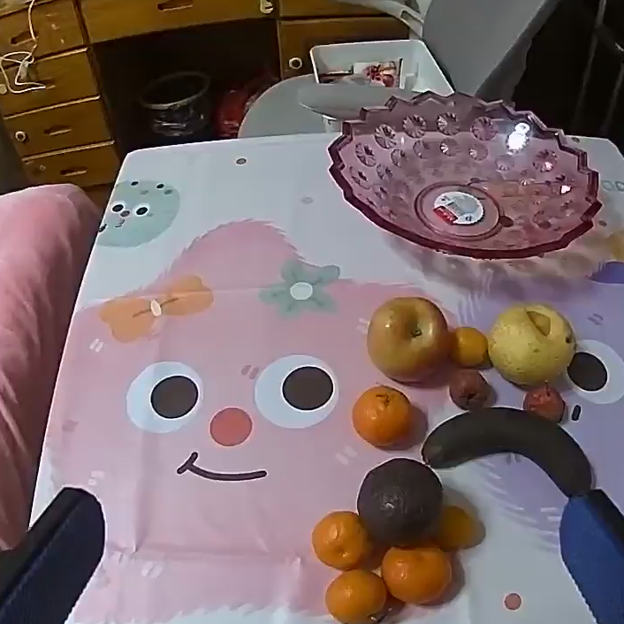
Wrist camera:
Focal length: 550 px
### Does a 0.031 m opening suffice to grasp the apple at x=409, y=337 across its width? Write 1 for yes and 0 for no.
0

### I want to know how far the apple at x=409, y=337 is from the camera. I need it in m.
0.407

